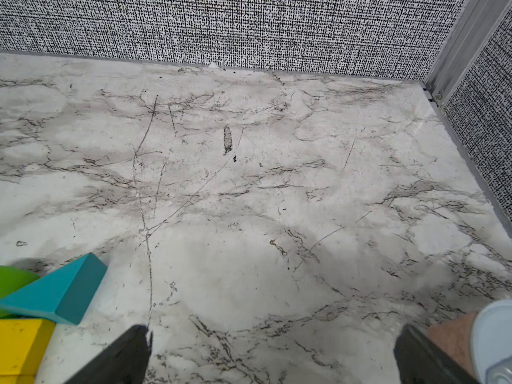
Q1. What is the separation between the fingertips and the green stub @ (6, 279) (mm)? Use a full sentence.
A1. Right now, the green stub @ (6, 279) is 211 millimeters from the gripper tips.

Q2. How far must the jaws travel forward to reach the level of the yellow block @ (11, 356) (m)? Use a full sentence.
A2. Moving straight along its axis, the tool tip reaches the level of the yellow block @ (11, 356) after 0.037 meters.

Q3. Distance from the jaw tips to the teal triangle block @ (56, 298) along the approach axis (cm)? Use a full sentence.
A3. Depth-wise, along the approach, the teal triangle block @ (56, 298) lies in front of the fingers by 5.9 centimeters.

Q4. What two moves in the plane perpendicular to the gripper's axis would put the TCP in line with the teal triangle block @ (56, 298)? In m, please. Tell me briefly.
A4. You'd move 0.144 meters to the left and 0.042 meters down.

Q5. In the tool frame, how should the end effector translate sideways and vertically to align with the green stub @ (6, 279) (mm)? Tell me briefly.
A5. Shift 193 millimeters to the left and 42 millimeters down.

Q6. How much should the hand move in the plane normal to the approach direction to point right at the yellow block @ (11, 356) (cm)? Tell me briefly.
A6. It's 16.6 centimeters to the left and 6.7 centimeters down.

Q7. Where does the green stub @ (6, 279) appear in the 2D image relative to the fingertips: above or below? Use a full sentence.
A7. The green stub @ (6, 279) appears above the fingertips in the 2D image.

